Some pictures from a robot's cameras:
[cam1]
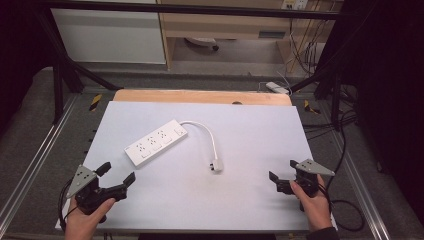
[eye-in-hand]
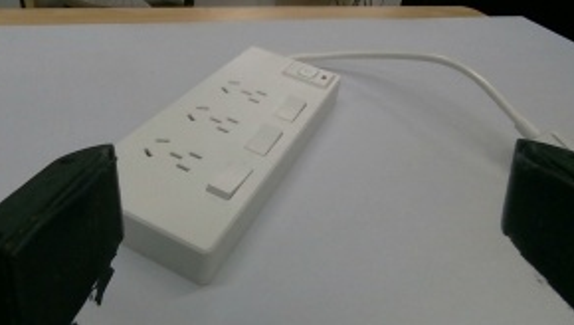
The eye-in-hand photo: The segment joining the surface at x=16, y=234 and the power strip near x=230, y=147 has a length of 0.199m.
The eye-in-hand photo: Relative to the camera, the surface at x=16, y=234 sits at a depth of 0.060m.
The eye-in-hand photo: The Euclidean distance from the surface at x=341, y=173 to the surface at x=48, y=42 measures 0.282m.
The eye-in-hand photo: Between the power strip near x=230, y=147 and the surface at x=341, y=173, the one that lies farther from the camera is the surface at x=341, y=173.
